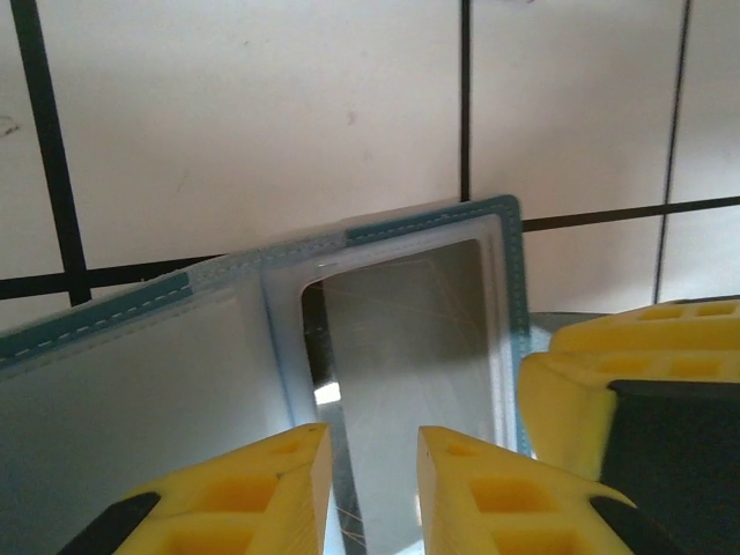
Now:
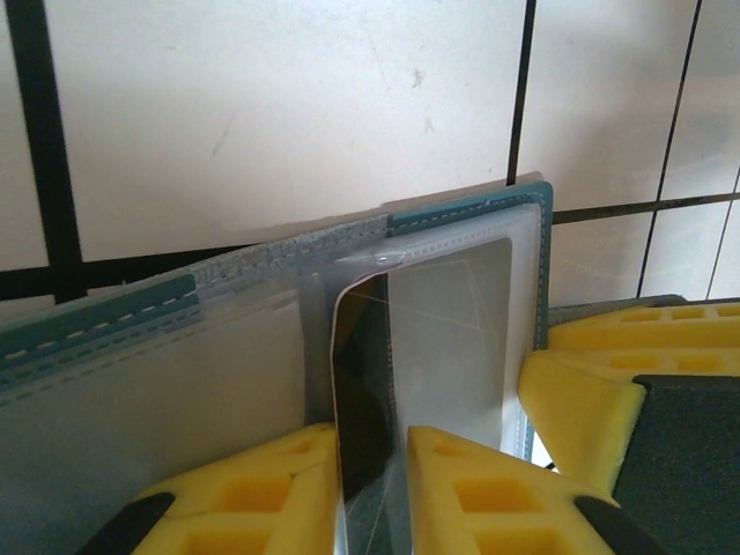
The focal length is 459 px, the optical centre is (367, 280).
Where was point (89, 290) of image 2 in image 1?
[94, 290]
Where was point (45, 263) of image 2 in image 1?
[61, 269]
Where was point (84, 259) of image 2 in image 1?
[88, 267]
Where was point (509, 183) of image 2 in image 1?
[464, 199]
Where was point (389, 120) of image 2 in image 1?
[327, 155]
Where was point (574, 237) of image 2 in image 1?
[553, 244]
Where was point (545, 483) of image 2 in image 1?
on the gripper
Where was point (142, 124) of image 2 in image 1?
[125, 176]
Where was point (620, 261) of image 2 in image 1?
[622, 267]
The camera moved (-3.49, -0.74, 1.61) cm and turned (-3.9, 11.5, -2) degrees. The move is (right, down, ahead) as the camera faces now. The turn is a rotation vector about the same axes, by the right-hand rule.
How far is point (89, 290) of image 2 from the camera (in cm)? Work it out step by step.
In image 1: (94, 290)
Lens distortion: small
Corrected for the turn = (94, 290) rotated by (3.9, -11.5, 2) degrees = (-50, 245)
Disparity in x = -50 − 89 = -139 px
Pixels from centre = -50 − 367 = -417 px
Depth = (focal length × move right − pixels from centre × move ahead) ÷ disparity = (459 × (-3.49) − (-417) × 1.61) ÷ (-139) = (-1601.91 − (-671.37)) ÷ (-139) = -930.54 ÷ (-139) = 6.7 cm
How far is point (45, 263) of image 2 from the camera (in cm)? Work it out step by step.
In image 1: (61, 269)
Lens distortion: small
Corrected for the turn = (61, 269) rotated by (3.9, -11.5, 2) degrees = (-96, 218)
Disparity in x = -96 − 45 = -141 px
Pixels from centre = -96 − 367 = -463 px
Depth = (focal length × move right − pixels from centre × move ahead) ÷ disparity = (459 × (-3.49) − (-463) × 1.61) ÷ (-141) = (-1601.91 − (-745.43)) ÷ (-141) = -856.48 ÷ (-141) = 6.1 cm
